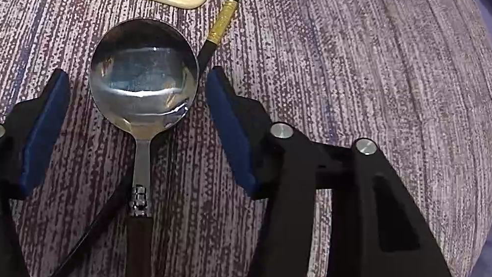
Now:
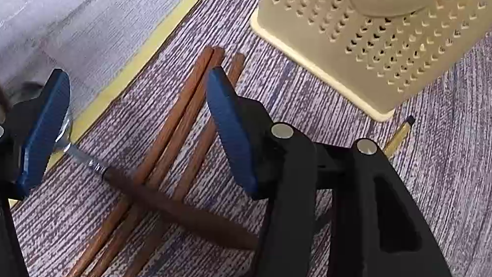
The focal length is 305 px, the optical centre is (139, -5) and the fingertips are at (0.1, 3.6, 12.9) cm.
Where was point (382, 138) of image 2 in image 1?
[201, 25]
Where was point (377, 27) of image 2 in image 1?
out of view
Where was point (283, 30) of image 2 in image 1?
out of view
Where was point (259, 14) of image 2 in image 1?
out of view
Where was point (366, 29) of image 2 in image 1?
out of view
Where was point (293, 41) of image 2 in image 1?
out of view
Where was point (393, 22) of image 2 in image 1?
out of view
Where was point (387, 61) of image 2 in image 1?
out of view
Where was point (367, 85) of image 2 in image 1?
out of view
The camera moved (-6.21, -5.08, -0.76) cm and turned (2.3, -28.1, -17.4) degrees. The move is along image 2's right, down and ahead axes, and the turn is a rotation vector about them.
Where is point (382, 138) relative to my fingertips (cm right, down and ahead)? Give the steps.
In image 1: (201, 25)
Lens distortion: too large to triangulate
Depth by eye ≈ 13.5 cm
Right of the camera ≈ 16.0 cm
Down from the camera ≈ 9.4 cm
Offset = (right, down, depth) - fingertips = (16.0, 9.4, 13.5) - (0.1, 3.6, 12.9) = (15.9, 5.8, 0.6) cm
Would the fingertips close on that exact spot? no
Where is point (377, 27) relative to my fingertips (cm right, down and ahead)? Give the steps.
In image 1: out of view, so can't triangulate
Depth by eye ≈ 12.1 cm
Right of the camera ≈ 12.3 cm
Down from the camera ≈ 1.7 cm
Offset = (right, down, depth) - fingertips = (12.3, 1.7, 12.1) - (0.1, 3.6, 12.9) = (12.2, -1.9, -0.8) cm
Would the fingertips close on that exact spot? no
